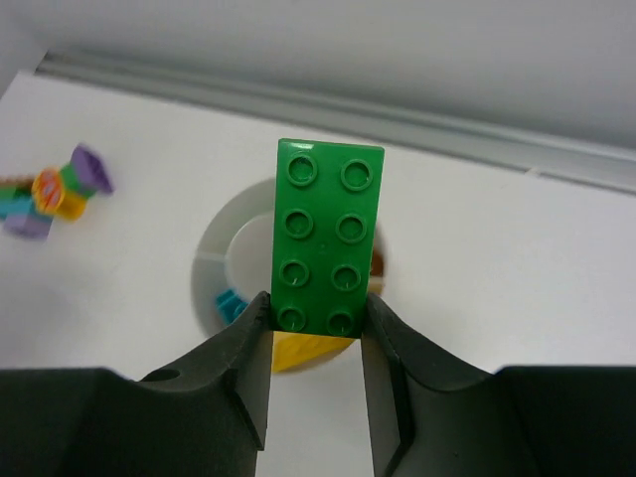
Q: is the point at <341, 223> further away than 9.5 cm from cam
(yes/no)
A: yes
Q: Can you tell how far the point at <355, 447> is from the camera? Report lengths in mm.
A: Roughly 310 mm from the viewpoint.
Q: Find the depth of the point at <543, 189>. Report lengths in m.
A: It's roughly 0.340 m from the lens.
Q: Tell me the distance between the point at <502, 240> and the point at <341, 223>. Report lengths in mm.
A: About 259 mm, straight-line.
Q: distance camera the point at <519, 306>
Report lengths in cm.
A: Roughly 31.4 cm.
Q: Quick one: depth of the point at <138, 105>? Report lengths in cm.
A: It's roughly 50.5 cm from the lens.
